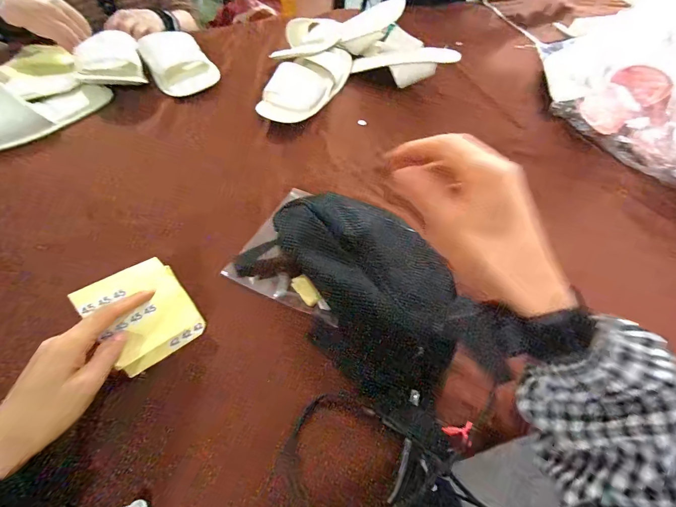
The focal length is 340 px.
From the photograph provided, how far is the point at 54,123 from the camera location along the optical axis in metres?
0.564

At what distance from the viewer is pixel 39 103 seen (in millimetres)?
594

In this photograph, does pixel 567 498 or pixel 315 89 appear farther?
pixel 315 89

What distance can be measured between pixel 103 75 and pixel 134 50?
7.4cm

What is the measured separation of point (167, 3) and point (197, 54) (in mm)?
378

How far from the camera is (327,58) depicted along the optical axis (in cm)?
71.4

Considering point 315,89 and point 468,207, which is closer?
point 468,207

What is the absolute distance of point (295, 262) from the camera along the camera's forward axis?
0.423 metres

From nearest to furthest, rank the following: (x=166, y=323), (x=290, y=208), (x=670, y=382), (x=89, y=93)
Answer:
(x=670, y=382), (x=166, y=323), (x=290, y=208), (x=89, y=93)

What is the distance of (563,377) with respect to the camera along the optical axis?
0.230 meters

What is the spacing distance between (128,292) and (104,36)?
55.0 cm

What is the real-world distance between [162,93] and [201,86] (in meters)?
0.072

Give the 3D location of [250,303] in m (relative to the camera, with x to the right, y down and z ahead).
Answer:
(-0.104, 0.059, 0.405)

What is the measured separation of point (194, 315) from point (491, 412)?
0.338 metres

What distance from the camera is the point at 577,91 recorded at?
618 millimetres

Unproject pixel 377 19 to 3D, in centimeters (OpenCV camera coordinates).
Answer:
(8.2, -48.8, 71.3)

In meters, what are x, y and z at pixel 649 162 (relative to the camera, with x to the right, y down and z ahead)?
(0.517, -0.152, 0.567)

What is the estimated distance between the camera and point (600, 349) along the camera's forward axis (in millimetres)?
223

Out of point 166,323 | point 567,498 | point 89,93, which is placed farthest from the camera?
point 89,93

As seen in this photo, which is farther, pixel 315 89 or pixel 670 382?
pixel 315 89

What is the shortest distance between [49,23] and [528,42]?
3.391ft

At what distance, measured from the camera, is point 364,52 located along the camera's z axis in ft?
2.423

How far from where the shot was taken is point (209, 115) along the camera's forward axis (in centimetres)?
61.5
